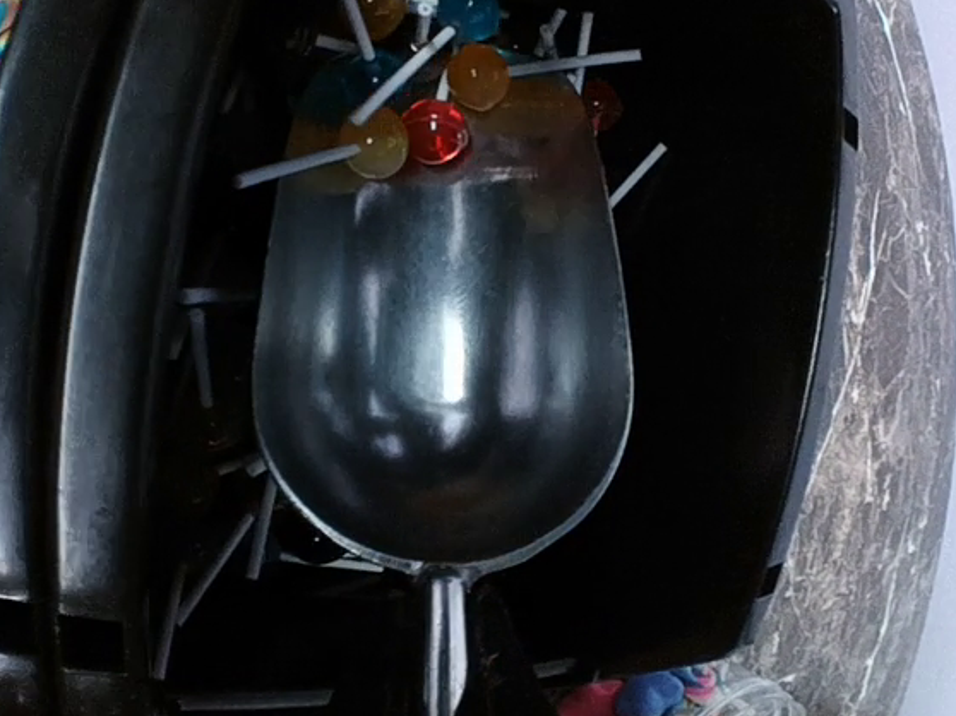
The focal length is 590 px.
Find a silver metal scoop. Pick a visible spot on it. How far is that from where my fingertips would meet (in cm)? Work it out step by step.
Where the fingertips would meet: at (436, 613), depth ≈ 9.4 cm
Silver metal scoop: at (444, 367), depth ≈ 10.9 cm
Forward = object depth − fingertip depth = 10.9 − 9.4 = 1.5 cm
Right of the fingertips ≈ 0.1 cm
Down from the fingertips ≈ -4.2 cm
Distance = √(forward² + right² + down²) = √(1.5² + 0.1² + (-4.2)²) = 4.5 cm
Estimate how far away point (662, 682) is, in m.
0.16
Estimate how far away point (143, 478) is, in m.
0.05
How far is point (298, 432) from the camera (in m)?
0.10
